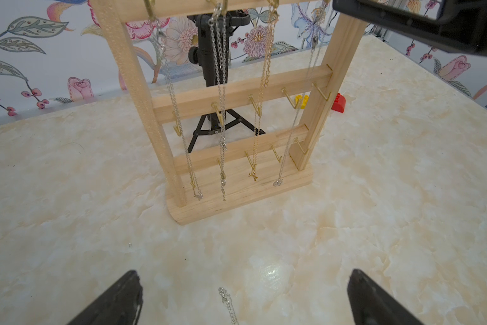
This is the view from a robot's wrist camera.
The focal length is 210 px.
To line the gripper up with the black tripod, it should move 0.068m left and 0.079m up.
Looking down the gripper's axis, the fingertips are behind the black tripod by 0.269m.
